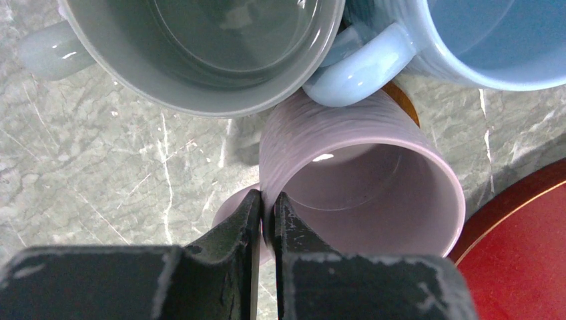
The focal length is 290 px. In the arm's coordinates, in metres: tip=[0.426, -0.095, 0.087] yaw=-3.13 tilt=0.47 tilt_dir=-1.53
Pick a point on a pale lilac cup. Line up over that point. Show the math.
Pale lilac cup: pixel (364, 176)
Spot straight below the gripper: (276, 144)
Error right in the image ≈ 0.062 m
Error up in the image ≈ -0.013 m
Image right, in the arm's axes = (cos(yaw), sin(yaw)) = (cos(-3.13), sin(-3.13)) = (-1.000, -0.012)
Image up, in the arm's axes = (-sin(yaw), cos(yaw)) = (0.012, -1.000)
Move = error right × image right + error up × image up = 0.062 × (-1.000, -0.012) + (-0.013) × (0.012, -1.000) = (-0.062, 0.012) m
Goal = tip + move = (0.426, -0.095) + (-0.062, 0.012) = (0.364, -0.083) m
Distance to move = √((-0.062)² + 0.012²) = 0.063 m
Lined up already (within 0.02 m)? 0.063 ≥ 0.02, so no
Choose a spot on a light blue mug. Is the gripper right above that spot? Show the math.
Light blue mug: pixel (482, 43)
Spot straight below the gripper: (276, 144)
Error right in the image ≈ 0.116 m
Error up in the image ≈ 0.074 m
Image right, in the arm's axes = (cos(yaw), sin(yaw)) = (cos(-3.13), sin(-3.13)) = (-1.000, -0.012)
Image up, in the arm's axes = (-sin(yaw), cos(yaw)) = (0.012, -1.000)
Move = error right × image right + error up × image up = 0.116 × (-1.000, -0.012) + 0.074 × (0.012, -1.000) = (-0.115, -0.075) m
Goal = tip + move = (0.426, -0.095) + (-0.115, -0.075) = (0.311, -0.170) m
Distance to move = √((-0.115)² + (-0.075)²) = 0.137 m
Lined up (within 0.02 m)? 0.137 ≥ 0.02, so no
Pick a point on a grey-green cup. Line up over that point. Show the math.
Grey-green cup: pixel (215, 57)
Spot straight below the gripper: (276, 144)
Error right in the image ≈ -0.037 m
Error up in the image ≈ 0.063 m
Image right, in the arm's axes = (cos(yaw), sin(yaw)) = (cos(-3.13), sin(-3.13)) = (-1.000, -0.012)
Image up, in the arm's axes = (-sin(yaw), cos(yaw)) = (0.012, -1.000)
Move = error right × image right + error up × image up = -0.037 × (-1.000, -0.012) + 0.063 × (0.012, -1.000) = (0.038, -0.063) m
Goal = tip + move = (0.426, -0.095) + (0.038, -0.063) = (0.464, -0.158) m
Distance to move = √(0.038² + (-0.063)²) = 0.074 m
Lined up already (within 0.02 m)? 0.074 ≥ 0.02, so no
